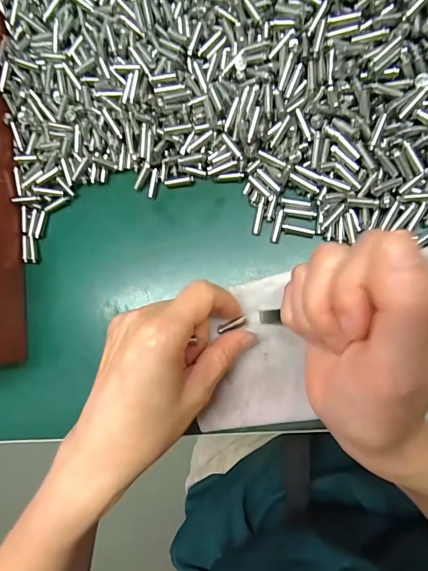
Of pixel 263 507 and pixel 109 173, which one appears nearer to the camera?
pixel 109 173

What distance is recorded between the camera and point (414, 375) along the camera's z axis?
0.114 m

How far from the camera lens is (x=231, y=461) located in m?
0.376

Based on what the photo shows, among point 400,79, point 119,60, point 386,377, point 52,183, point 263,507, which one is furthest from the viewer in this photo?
point 263,507

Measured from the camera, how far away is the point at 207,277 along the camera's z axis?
0.802 feet

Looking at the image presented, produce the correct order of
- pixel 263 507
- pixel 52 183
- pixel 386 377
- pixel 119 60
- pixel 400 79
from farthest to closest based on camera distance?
pixel 263 507 → pixel 52 183 → pixel 119 60 → pixel 400 79 → pixel 386 377

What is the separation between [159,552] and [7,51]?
53.7 centimetres

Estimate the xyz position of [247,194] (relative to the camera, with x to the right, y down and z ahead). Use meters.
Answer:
(0.023, -0.062, 0.237)

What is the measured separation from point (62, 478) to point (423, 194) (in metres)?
0.257

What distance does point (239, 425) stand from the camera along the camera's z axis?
0.220m

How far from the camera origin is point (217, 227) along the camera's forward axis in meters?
0.244

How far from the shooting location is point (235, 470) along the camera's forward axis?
13.98 inches

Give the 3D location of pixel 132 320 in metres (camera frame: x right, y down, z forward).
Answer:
(-0.042, 0.018, 0.182)

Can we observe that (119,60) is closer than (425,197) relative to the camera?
No

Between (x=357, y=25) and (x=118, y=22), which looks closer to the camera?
(x=357, y=25)

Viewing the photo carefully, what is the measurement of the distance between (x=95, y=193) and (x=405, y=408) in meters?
0.244

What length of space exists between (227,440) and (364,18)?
390 millimetres

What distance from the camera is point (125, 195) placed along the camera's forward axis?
0.858ft

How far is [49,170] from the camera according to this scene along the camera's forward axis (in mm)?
265

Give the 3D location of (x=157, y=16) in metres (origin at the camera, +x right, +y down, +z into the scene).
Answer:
(-0.041, -0.194, 0.250)

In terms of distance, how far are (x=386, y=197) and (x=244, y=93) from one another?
112 mm

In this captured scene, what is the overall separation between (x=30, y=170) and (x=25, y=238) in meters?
0.052

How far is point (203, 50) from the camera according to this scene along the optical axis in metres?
0.243
